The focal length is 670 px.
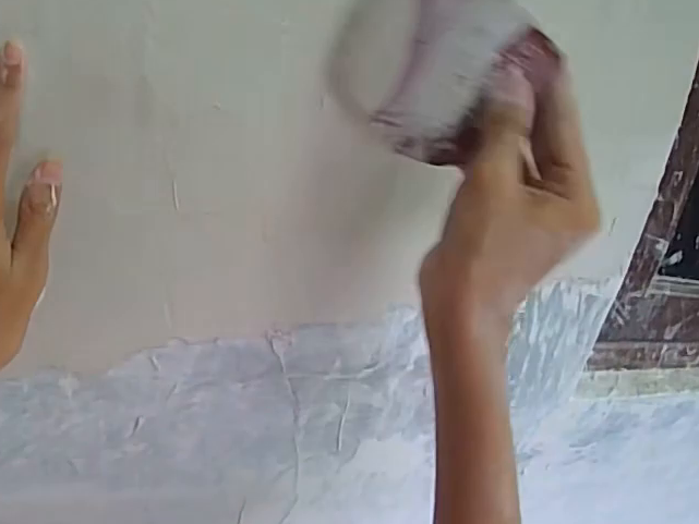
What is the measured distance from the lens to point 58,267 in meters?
0.343

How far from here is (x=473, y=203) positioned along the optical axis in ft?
0.955

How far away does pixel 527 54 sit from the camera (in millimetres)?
310

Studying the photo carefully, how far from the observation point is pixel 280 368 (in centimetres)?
44.2

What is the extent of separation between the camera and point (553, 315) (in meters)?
0.511

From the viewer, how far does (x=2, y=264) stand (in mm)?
274

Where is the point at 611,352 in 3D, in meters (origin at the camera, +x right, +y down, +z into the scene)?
(0.262, 0.073, 0.622)

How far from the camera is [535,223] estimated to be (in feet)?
0.952

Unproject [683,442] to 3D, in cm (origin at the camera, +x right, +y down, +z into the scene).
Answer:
(42.0, 18.4, 72.6)

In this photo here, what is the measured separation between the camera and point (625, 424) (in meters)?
0.644

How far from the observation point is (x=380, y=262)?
1.378ft
